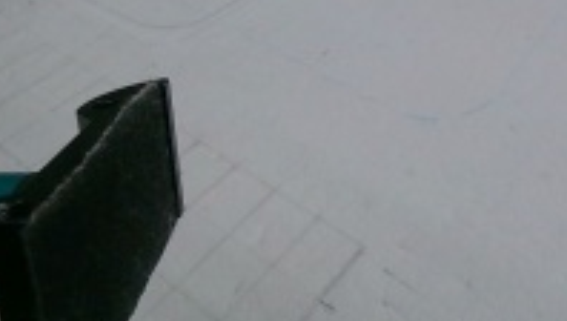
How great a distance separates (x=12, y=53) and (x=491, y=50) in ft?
0.71

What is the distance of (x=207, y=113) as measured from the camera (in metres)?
0.26

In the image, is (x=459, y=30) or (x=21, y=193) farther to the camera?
(x=459, y=30)

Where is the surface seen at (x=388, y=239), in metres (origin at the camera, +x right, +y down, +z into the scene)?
(0.036, 0.026, 0.214)

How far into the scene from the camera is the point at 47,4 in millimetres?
312

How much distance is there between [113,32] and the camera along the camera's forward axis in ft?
0.97

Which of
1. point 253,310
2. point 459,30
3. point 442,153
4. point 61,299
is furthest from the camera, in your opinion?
point 459,30

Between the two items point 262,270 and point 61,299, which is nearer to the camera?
point 61,299

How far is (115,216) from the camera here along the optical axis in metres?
0.08

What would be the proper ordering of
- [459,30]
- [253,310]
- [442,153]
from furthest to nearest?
1. [459,30]
2. [442,153]
3. [253,310]

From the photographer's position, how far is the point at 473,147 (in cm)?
23.7

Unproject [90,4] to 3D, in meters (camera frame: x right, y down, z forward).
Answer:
(-0.094, -0.077, 0.311)

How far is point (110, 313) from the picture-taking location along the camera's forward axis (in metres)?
0.08

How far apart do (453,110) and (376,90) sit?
34 millimetres

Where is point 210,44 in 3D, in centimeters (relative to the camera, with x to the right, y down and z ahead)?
(-3.3, -5.3, 28.5)

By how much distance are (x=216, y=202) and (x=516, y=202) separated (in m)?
0.11

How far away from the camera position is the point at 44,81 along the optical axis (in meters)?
0.27

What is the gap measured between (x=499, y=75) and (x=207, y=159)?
0.13 metres

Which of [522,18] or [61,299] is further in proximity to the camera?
[522,18]

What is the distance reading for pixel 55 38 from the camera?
29.4cm

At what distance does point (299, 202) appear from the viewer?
22.6 cm

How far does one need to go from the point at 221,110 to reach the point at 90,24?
0.09m

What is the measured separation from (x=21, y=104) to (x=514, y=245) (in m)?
0.20
